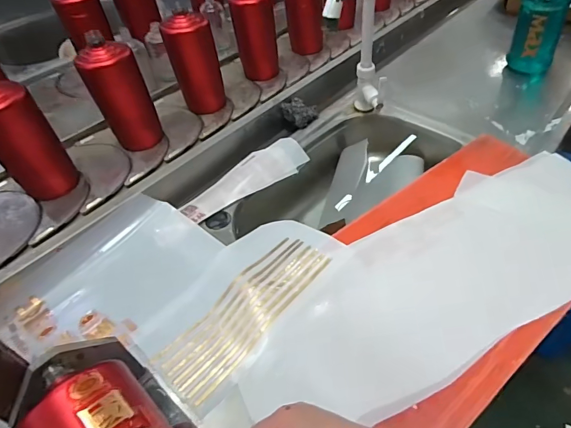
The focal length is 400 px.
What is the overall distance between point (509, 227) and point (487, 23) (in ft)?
2.399

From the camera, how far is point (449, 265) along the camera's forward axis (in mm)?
498

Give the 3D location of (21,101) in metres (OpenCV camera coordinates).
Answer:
(-0.356, -0.157, 0.591)

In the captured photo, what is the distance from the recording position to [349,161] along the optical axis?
75.2 cm

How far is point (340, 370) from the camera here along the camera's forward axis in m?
0.455

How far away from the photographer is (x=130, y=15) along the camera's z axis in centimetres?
89.4

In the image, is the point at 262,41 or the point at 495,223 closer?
the point at 495,223

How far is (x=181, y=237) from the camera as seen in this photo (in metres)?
0.615

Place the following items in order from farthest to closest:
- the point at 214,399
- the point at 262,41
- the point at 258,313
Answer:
the point at 262,41 > the point at 258,313 > the point at 214,399

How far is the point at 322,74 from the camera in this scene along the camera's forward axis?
0.828 m

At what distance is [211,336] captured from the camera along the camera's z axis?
50.3 centimetres

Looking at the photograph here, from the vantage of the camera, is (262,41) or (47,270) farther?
(262,41)

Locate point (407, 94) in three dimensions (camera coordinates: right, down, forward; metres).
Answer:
(0.279, -0.269, 0.862)

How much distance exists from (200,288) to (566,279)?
1.542 feet

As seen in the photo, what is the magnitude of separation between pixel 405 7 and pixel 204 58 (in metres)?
0.647

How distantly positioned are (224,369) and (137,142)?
43.8 cm

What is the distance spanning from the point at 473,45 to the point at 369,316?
2.683 feet

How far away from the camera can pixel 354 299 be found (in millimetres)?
501

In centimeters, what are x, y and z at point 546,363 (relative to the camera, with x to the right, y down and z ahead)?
(72.3, 41.1, 104.4)

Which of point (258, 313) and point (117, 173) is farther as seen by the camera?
point (117, 173)

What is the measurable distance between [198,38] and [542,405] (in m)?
1.156

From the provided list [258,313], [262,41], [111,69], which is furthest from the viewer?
[262,41]

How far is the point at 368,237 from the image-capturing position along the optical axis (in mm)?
560
